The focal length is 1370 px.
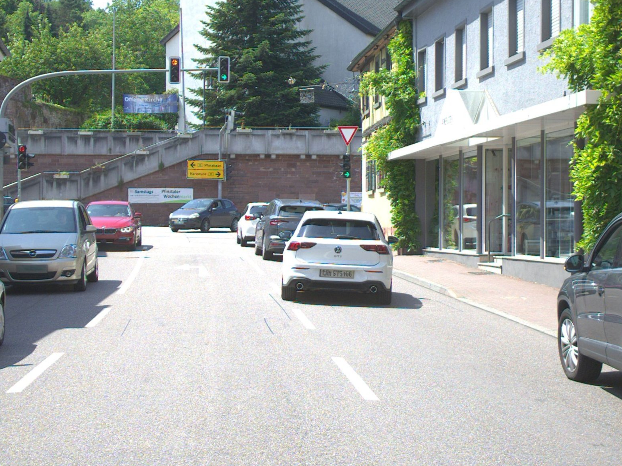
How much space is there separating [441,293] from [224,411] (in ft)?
50.2

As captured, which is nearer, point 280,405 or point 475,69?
point 280,405

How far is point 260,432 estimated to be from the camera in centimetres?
915

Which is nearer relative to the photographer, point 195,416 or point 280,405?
point 195,416

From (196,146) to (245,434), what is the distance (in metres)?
65.6

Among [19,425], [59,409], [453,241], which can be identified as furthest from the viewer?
[453,241]

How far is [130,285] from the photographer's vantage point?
2496cm

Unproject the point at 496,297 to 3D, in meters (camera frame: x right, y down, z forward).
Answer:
(3.14, 1.09, 23.36)

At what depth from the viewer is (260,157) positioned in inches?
2939

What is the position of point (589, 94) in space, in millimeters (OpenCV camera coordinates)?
(4629, -2293, 22866)

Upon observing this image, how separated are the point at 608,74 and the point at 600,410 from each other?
10.9 metres

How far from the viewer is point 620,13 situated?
20.0 meters

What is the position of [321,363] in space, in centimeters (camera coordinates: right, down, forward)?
(10, 126, 1334)

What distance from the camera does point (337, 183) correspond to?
75077 mm

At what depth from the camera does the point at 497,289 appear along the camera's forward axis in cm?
2459

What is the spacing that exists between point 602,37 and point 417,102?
1667 cm

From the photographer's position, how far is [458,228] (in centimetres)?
3714

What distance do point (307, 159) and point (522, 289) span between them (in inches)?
2004

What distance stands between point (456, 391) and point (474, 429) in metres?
2.01

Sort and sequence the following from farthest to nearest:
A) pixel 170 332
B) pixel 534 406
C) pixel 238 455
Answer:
pixel 170 332 > pixel 534 406 > pixel 238 455

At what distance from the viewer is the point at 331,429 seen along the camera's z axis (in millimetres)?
9369

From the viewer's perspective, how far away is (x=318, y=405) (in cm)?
1052

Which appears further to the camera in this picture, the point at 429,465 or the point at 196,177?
the point at 196,177
